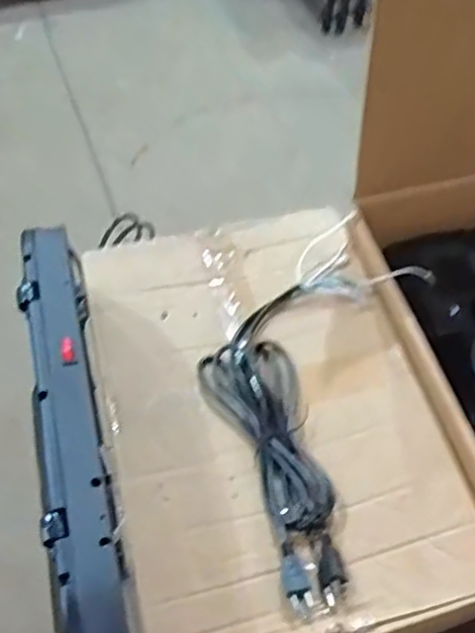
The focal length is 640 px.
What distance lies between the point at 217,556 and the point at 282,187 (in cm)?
167.1

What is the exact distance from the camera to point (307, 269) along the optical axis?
31.69 inches

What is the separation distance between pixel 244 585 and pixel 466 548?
0.716 feet

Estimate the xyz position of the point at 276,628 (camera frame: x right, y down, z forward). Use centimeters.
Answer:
(3.4, 28.5, 55.6)

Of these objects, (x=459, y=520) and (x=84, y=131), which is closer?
(x=459, y=520)

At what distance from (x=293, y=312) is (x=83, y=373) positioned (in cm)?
28.5

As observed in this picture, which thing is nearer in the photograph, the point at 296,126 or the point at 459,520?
the point at 459,520

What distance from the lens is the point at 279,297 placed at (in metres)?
0.793

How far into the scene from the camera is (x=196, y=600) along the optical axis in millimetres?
585

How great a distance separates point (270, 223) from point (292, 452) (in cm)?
31.5

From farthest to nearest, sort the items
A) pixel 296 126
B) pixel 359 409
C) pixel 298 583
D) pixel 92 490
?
1. pixel 296 126
2. pixel 359 409
3. pixel 298 583
4. pixel 92 490

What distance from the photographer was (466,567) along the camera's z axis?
1.862ft

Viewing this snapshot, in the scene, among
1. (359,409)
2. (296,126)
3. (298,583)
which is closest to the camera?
(298,583)

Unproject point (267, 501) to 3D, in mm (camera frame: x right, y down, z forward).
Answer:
(31, 190, 645)

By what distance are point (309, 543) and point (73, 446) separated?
0.819 feet

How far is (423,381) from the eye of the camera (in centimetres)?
69.0

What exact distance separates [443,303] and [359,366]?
0.524ft

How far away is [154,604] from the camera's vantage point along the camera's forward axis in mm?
579

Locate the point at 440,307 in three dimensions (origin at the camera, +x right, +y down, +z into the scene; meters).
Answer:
(0.255, -0.012, 0.791)

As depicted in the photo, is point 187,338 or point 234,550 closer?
point 234,550

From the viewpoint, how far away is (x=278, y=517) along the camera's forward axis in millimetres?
632

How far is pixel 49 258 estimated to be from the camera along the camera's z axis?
0.665 meters

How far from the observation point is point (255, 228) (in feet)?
2.796
